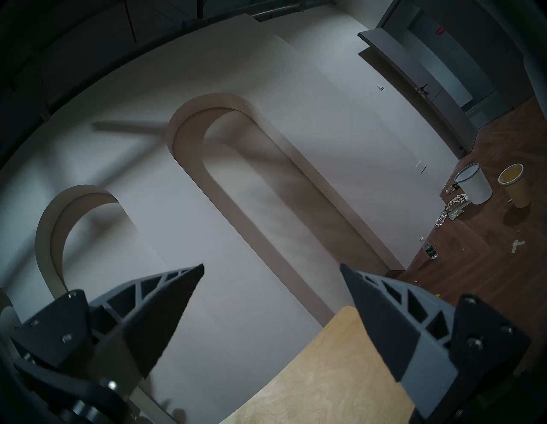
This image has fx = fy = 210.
Q: Where along the depth axis is the surface at x=352, y=233, counting from the camera?
A: About 5.8ft from the camera.
Q: Depth of the surface at x=298, y=29 from the viewer?
A: Roughly 7.7ft from the viewpoint.
Q: Along the viewing direction, how far away is the surface at x=322, y=41?
A: The depth is 7.8ft.
Q: Quick one: depth of the surface at x=341, y=62?
A: Maybe 7.6ft.
